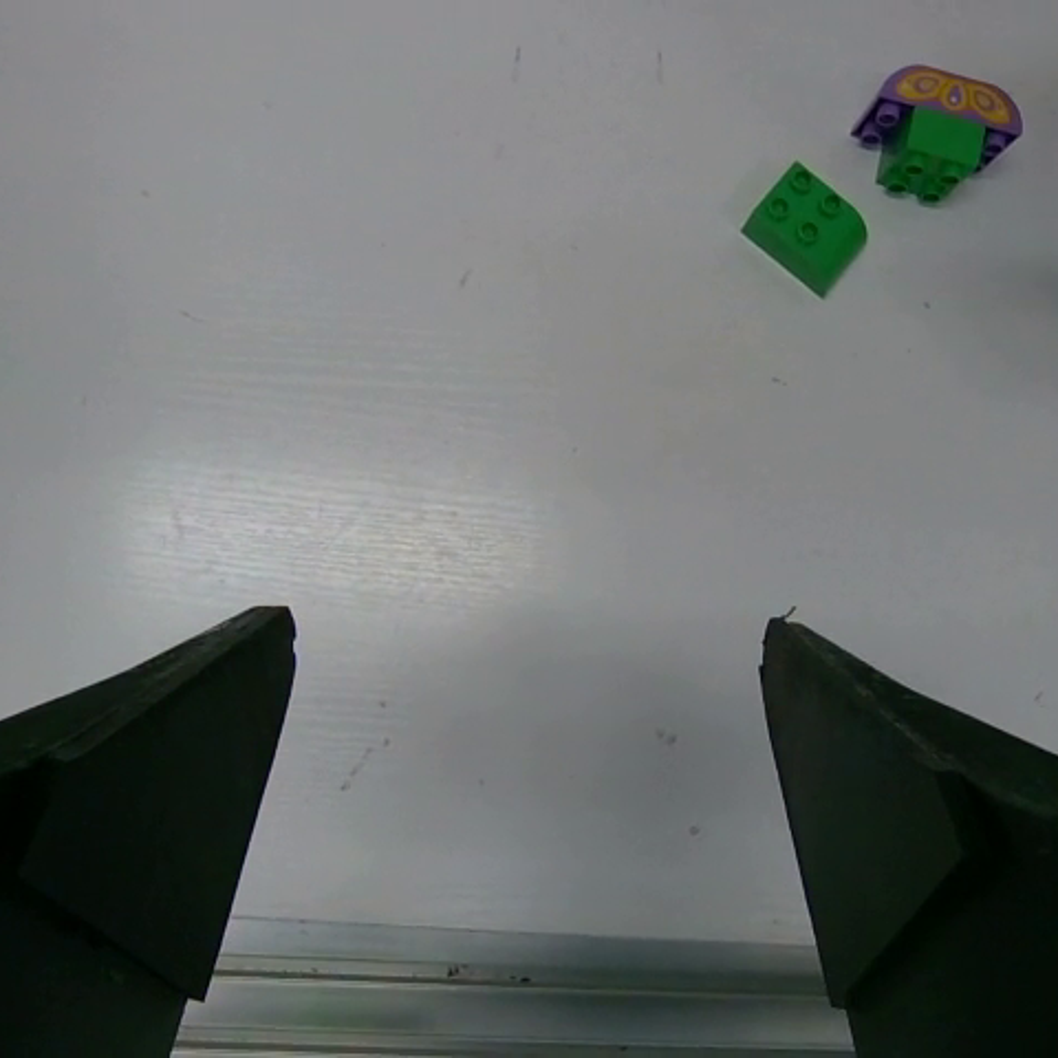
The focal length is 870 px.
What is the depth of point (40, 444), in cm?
35.5
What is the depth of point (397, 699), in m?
0.36
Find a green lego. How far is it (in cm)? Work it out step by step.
Location: (805, 225)
Opposite edges: (767, 195), (850, 263)
Span in the image = √((850 - 767)² + (263 - 195)²) = 107 px
Actual span ≈ 4.7 cm
Depth = focal length × actual span / span in the image = 870 × 4.7 / 107 = 38.2 cm
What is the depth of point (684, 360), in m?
0.38
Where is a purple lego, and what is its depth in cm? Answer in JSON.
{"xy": [918, 87], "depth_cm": 35.8}
